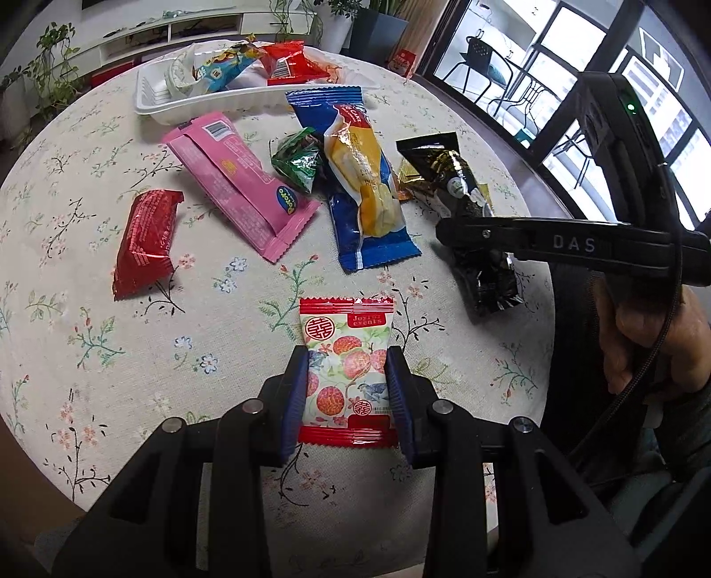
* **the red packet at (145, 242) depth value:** 115 millimeters
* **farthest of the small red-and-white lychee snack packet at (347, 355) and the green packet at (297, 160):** the green packet
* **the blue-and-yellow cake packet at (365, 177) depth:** 154 millimeters
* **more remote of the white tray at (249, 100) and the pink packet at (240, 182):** the white tray
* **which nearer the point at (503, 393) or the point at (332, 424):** the point at (332, 424)
